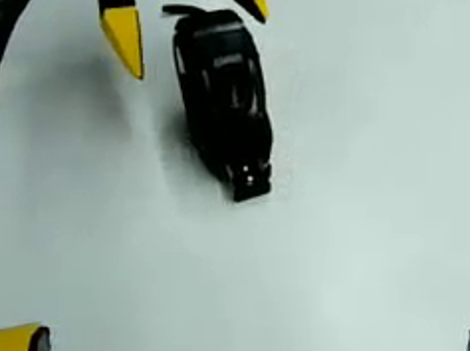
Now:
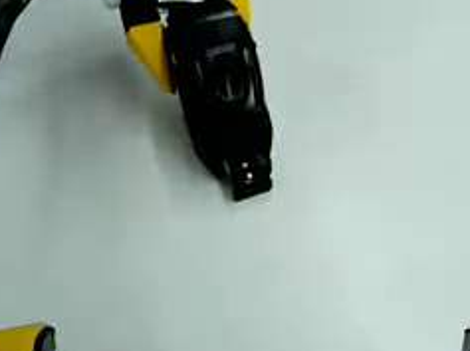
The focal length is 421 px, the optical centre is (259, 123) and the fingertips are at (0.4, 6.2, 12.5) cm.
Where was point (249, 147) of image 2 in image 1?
[250, 152]
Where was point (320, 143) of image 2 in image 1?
[318, 149]
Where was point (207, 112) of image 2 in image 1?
[212, 118]
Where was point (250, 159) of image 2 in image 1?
[251, 163]
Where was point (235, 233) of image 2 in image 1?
[232, 235]
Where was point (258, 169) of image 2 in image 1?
[258, 172]
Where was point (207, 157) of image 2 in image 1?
[209, 160]
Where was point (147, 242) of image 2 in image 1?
[150, 242]
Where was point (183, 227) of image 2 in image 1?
[182, 229]
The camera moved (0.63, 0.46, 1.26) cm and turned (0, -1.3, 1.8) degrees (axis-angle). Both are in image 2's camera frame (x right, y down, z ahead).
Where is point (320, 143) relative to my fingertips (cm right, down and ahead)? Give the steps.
Match in image 1: (318, 149)
Lens distortion: small
With the camera's turn undone = (318, 149) rotated by (0, 1.3, -1.8) degrees = (329, 147)
Disparity in x = 329 - 320 = 9 px, too small to triangulate
Depth by eye ≈ 26.0 cm
Right of the camera = (x - centre x) · depth / focal length = (320 - 259) · 26.0 / 421 = 3.8 cm
Down from the camera = (y - centre y) · depth / focal length = (143 - 123) · 26.0 / 421 = 1.2 cm
From the fingertips = (right, down, depth) - fingertips = (3.8, 1.2, 26.0) - (0.4, 6.2, 12.5) = (3.4, -5.0, 13.5) cm
Between the fingers? no
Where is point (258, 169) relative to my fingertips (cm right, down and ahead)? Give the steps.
Match in image 1: (258, 172)
Lens distortion: small
With the camera's turn undone = (258, 172) rotated by (0, 1.3, -1.8) degrees = (269, 172)
Disparity in x = 269 - 258 = 11 px
Pixels from centre = 269 - 259 = 10 px
Depth = (focal length · move right - pixels from centre · move ahead) / disparity = (421 · 0.63 - 10 · 1.26) / 11 = (265.23 - 12.6) / 11 = 252.63 / 11 = 23.0 cm
Right of the camera = (x - centre x) · depth / focal length = (258 - 259) · 23.0 / 421 = -0.1 cm
Down from the camera = (y - centre y) · depth / focal length = (169 - 123) · 23.0 / 421 = 2.5 cm
From the fingertips = (right, down, depth) - fingertips = (-0.1, 2.5, 23.0) - (0.4, 6.2, 12.5) = (-0.5, -3.7, 10.5) cm
Between the fingers? no
